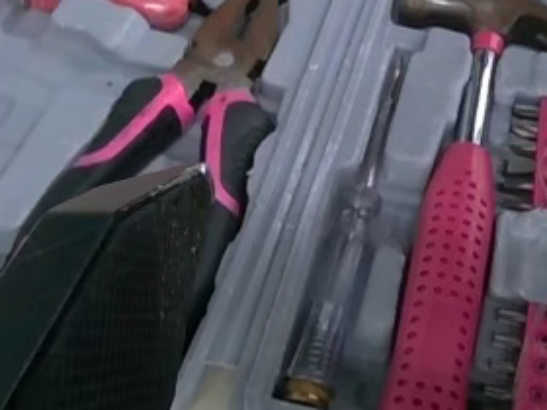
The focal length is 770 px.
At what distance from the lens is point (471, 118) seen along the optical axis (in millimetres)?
250

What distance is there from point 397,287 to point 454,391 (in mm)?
36

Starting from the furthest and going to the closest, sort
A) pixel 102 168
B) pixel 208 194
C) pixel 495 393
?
pixel 102 168 → pixel 495 393 → pixel 208 194

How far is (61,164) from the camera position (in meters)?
0.24

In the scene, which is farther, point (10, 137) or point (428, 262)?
point (10, 137)

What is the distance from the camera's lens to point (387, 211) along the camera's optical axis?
235 millimetres

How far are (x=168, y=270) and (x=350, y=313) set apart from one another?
0.14 metres

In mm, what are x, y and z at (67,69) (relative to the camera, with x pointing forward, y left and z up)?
(268, 68, 46)

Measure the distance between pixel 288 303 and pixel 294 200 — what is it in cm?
3.4

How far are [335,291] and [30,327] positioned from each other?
15.9cm

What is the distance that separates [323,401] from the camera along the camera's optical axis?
0.20 meters

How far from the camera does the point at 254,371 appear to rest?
202mm

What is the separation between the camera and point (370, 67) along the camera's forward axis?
0.26 m

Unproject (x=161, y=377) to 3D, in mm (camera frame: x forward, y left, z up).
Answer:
(88, 12, -18)

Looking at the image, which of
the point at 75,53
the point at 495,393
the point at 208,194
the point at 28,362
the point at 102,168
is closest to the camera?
the point at 28,362

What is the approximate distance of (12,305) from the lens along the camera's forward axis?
68 mm

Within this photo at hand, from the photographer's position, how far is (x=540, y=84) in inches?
10.04

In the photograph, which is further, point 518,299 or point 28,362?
point 518,299

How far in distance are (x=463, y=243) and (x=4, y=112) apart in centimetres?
15.1

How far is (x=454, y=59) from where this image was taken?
0.26m

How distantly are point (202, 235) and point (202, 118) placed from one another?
154mm

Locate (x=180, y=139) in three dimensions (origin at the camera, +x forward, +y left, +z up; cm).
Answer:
(25.0, 2.8, 2.1)

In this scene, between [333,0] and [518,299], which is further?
[333,0]
